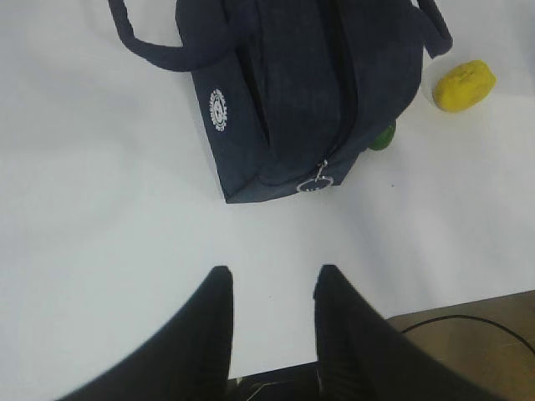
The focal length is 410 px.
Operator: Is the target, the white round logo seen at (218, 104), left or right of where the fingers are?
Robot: I'd say left.
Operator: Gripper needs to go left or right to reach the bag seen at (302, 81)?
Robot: The bag seen at (302, 81)? right.
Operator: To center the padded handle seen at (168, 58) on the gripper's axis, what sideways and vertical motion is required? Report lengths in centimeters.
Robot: Shift 7.2 cm left and 5.3 cm up.
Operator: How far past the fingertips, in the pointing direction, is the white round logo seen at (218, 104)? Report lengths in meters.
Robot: Around 0.264 m forward.
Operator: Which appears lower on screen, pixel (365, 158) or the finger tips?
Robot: The finger tips are lower in the camera image.
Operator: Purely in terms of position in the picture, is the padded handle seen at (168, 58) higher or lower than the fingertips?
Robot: The padded handle seen at (168, 58) is higher in the picture.
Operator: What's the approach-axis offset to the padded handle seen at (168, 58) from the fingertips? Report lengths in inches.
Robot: It's 7.7 in.
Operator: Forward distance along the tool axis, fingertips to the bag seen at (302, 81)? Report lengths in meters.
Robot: Approx. 0.160 m.
